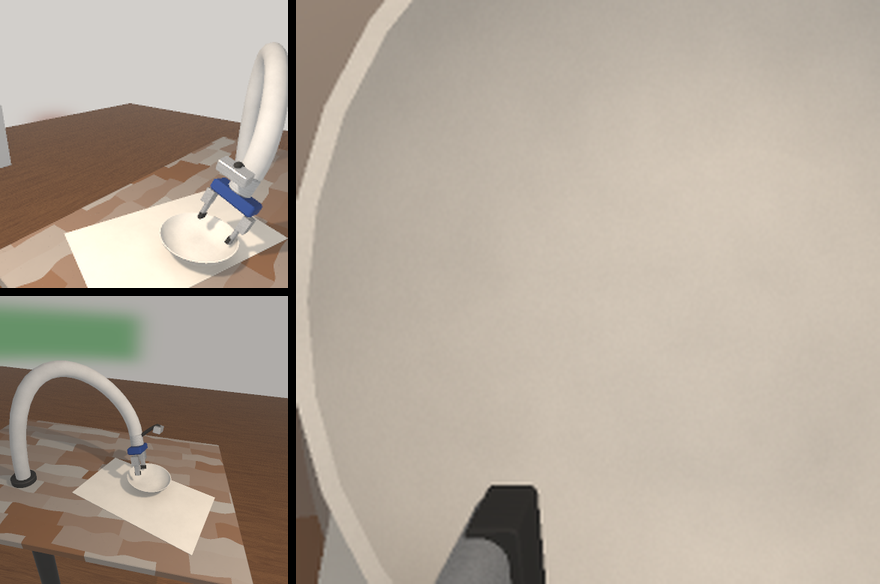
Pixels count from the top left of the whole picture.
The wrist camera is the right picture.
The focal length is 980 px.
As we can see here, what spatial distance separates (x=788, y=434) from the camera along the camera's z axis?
0.209 meters

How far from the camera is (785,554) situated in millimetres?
206

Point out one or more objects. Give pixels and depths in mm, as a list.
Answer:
- bowl [752,283]: 209 mm

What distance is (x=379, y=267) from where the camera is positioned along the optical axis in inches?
7.00

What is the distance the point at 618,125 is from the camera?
204 millimetres
